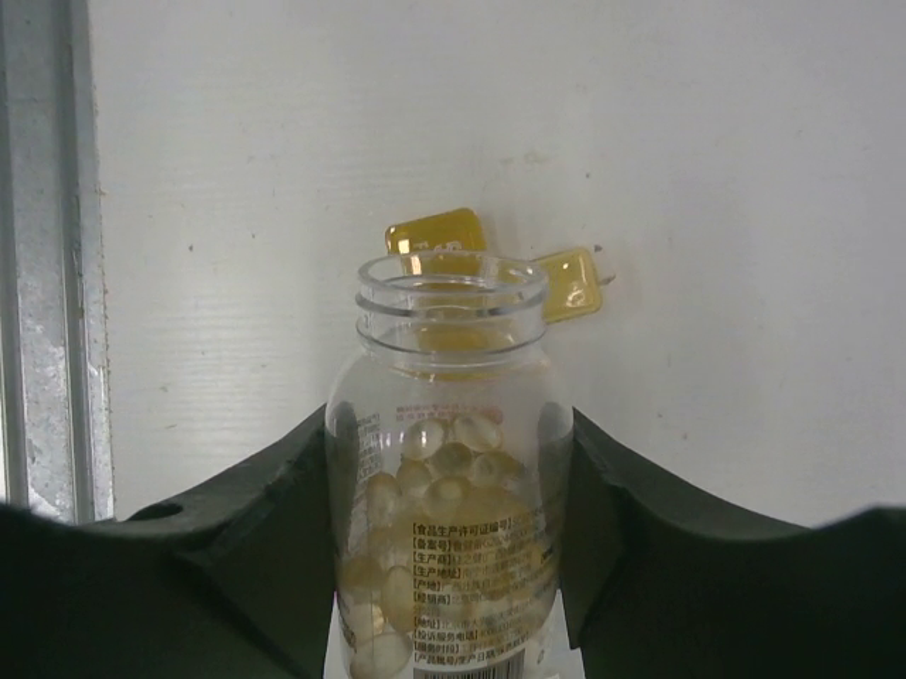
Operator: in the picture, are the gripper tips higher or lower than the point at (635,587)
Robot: higher
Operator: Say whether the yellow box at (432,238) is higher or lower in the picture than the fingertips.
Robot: higher
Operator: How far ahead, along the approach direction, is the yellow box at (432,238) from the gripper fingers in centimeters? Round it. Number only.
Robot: 10
